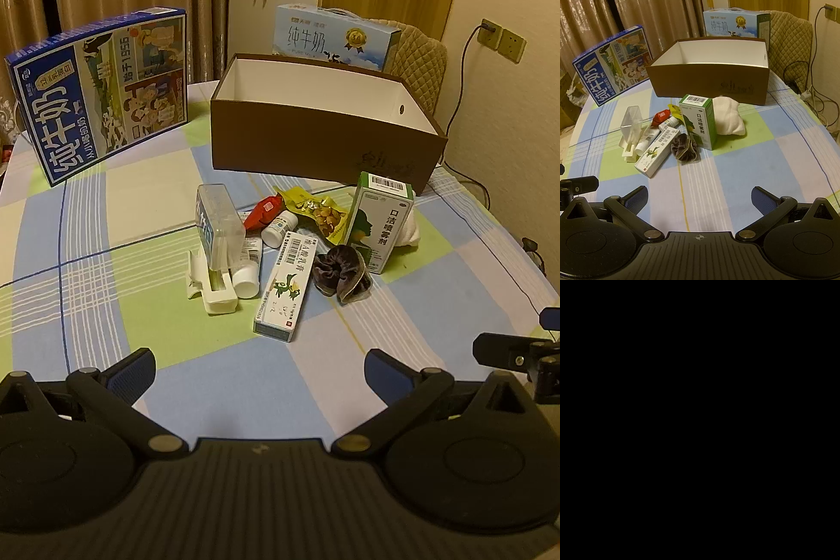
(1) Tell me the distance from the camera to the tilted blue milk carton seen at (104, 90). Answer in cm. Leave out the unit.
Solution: 36.5
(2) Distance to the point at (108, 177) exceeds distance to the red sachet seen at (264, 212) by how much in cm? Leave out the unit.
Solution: 5.8
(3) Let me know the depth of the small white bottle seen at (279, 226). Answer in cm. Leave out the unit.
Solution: 37.7
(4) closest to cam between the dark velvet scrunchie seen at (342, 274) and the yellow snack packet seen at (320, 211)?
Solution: dark velvet scrunchie
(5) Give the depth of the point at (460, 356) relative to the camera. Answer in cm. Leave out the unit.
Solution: 32.5
